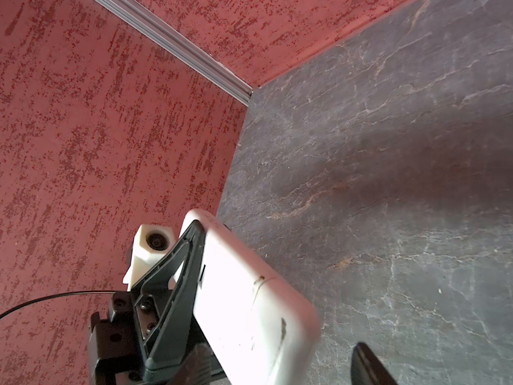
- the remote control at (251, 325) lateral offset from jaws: Left 1.0 cm.
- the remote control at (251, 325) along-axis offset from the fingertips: 2.5 cm.
